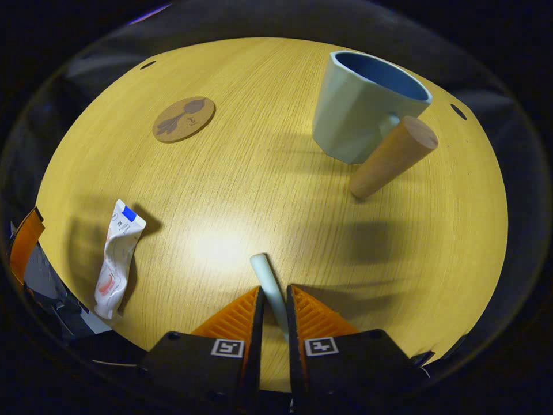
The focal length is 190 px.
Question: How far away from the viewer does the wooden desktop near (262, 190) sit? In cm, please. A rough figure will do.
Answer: The wooden desktop near (262, 190) is at a depth of 16 cm.

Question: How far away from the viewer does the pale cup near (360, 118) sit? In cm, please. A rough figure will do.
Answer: The pale cup near (360, 118) is at a depth of 11 cm.

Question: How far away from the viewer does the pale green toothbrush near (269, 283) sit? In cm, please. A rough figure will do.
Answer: The pale green toothbrush near (269, 283) is at a depth of 13 cm.

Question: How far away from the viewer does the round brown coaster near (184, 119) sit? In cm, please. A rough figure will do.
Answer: The round brown coaster near (184, 119) is at a depth of 18 cm.

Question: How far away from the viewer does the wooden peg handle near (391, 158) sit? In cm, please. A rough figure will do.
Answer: The wooden peg handle near (391, 158) is at a depth of 8 cm.

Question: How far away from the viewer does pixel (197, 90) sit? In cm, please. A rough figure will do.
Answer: Pixel (197, 90) is at a depth of 20 cm.

